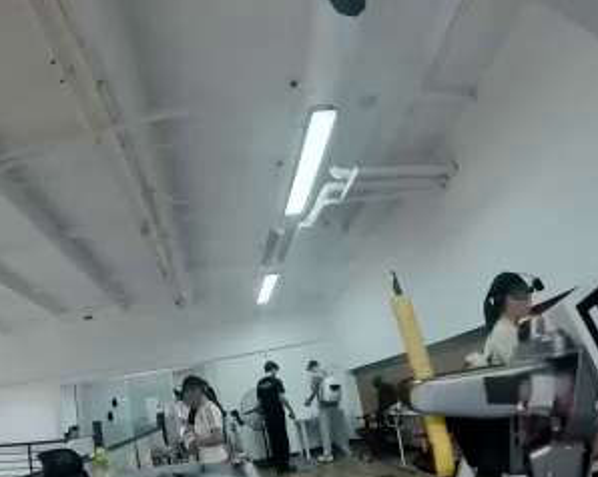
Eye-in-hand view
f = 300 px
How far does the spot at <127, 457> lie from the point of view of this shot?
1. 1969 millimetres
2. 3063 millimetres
1. 1969 millimetres
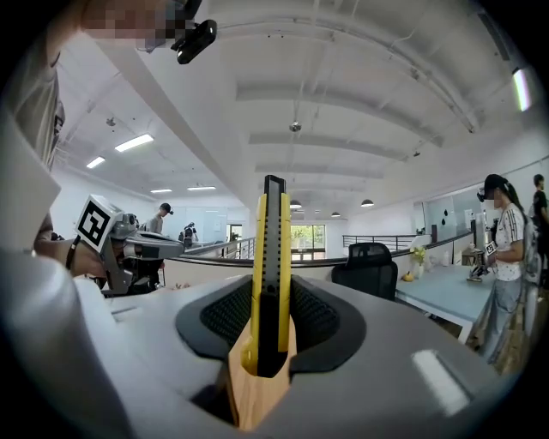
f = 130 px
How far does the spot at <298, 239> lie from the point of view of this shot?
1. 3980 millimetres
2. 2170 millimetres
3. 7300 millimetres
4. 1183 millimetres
3. 7300 millimetres
